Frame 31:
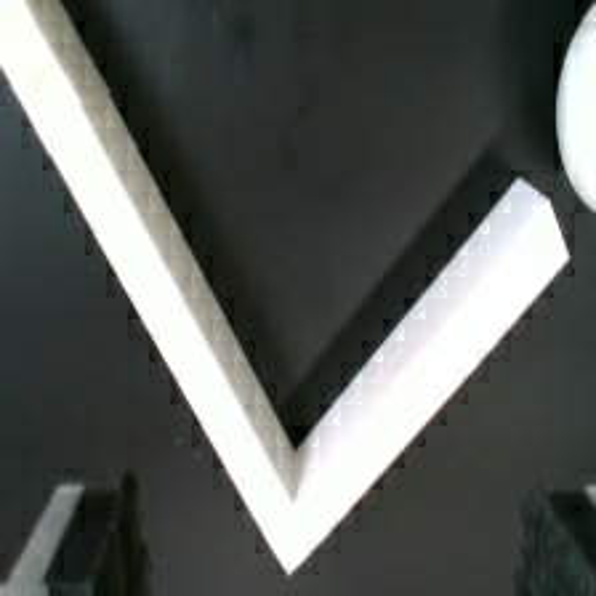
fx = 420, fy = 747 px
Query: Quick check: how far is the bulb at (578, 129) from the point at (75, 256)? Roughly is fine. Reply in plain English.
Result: The direct distance between the bulb at (578, 129) and the point at (75, 256) works out to 250 millimetres.
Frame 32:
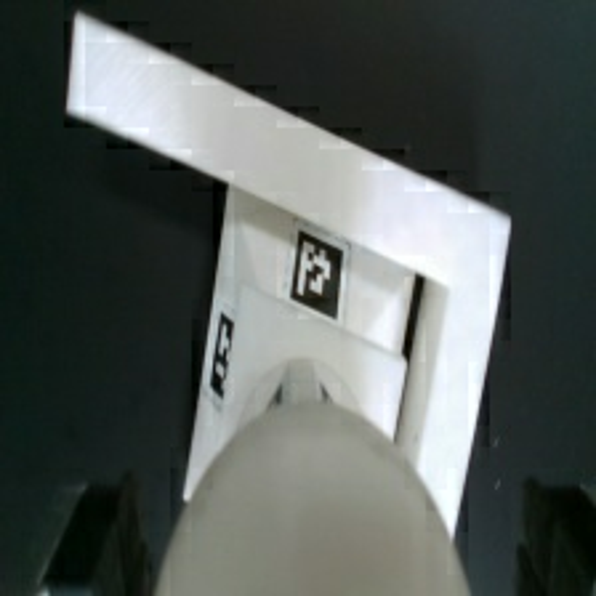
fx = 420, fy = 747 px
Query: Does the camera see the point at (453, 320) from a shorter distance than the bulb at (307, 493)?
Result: no
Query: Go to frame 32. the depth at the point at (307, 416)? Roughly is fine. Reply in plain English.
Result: The distance between the lens and the point at (307, 416) is 80 millimetres.
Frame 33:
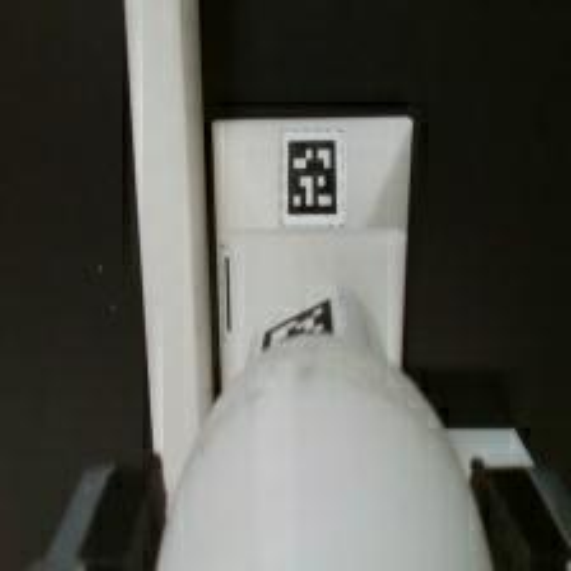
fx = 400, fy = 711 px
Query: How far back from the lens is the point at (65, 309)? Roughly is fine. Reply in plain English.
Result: The range from the camera to the point at (65, 309) is 199 millimetres.
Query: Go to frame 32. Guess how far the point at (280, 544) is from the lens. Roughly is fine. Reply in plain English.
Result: The scene depth at the point at (280, 544) is 68 millimetres.
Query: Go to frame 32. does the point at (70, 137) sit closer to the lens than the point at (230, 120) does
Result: no
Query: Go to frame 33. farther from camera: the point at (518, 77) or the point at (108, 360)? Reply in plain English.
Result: In terms of distance to the camera, between the point at (518, 77) and the point at (108, 360) the larger belongs to the point at (108, 360).
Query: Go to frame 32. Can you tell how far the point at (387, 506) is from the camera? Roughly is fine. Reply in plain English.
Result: The z-distance from the camera to the point at (387, 506) is 71 millimetres.
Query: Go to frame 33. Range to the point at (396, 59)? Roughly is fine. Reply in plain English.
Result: The point at (396, 59) is at a depth of 176 millimetres.
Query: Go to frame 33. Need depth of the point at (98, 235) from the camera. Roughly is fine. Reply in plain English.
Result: Relative to the camera, the point at (98, 235) sits at a depth of 192 millimetres.
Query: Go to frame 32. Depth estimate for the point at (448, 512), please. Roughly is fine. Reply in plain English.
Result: The point at (448, 512) is at a depth of 173 millimetres.
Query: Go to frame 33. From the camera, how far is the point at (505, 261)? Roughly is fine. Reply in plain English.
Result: The camera sees the point at (505, 261) at a depth of 189 millimetres.
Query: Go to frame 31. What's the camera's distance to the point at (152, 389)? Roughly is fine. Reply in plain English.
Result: Judging by eye, the point at (152, 389) is 246 millimetres from the camera.
